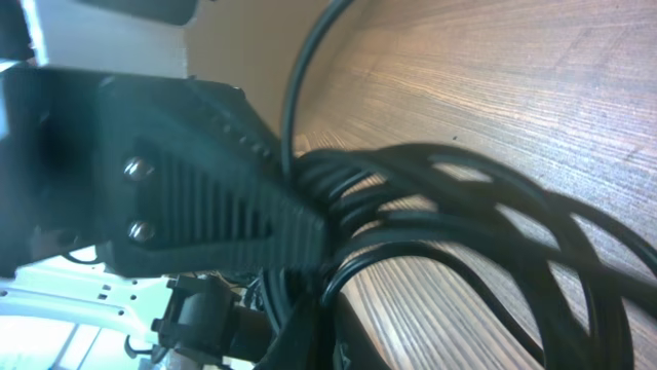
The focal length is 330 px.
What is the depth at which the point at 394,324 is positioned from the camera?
319 millimetres

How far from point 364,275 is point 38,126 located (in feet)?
1.12

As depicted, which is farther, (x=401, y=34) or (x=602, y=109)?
(x=401, y=34)

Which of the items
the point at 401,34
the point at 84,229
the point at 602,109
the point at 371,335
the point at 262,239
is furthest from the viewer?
the point at 401,34

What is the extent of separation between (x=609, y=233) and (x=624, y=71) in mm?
129

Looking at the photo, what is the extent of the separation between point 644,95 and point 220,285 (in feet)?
1.42

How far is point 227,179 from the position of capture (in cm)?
8.7

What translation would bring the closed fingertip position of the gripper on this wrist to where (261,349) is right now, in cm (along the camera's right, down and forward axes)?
(-7.8, 16.9, 31.3)

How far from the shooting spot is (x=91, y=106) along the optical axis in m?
0.09

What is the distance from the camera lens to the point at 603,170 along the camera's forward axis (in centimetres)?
22.8

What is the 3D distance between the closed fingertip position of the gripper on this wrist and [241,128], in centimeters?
5.7

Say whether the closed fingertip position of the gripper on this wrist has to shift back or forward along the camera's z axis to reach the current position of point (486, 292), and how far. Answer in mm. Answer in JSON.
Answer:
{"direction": "forward", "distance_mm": 152}

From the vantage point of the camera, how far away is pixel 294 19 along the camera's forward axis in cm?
79.0

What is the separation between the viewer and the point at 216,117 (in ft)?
0.32

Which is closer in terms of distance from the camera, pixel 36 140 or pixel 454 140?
pixel 36 140

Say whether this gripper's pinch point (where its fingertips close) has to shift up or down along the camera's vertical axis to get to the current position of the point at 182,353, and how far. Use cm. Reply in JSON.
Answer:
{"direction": "down", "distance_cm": 14.0}

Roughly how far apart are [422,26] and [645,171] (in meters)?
0.41

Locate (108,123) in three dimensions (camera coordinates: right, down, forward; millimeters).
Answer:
(-61, -17, 93)

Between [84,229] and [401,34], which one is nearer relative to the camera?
[84,229]

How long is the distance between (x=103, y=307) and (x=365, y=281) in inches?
11.03

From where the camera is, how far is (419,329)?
29.3 cm

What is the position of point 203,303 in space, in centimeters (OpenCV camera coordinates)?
(-13.8, 13.6, 37.8)

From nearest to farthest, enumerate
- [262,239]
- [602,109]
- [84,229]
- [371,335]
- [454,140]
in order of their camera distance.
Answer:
1. [262,239]
2. [84,229]
3. [602,109]
4. [371,335]
5. [454,140]

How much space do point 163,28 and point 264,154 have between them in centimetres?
6.4

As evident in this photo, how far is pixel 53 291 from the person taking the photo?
0.33m

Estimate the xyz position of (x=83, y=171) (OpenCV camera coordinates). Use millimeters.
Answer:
(-75, -4, 102)

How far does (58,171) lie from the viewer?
0.325ft
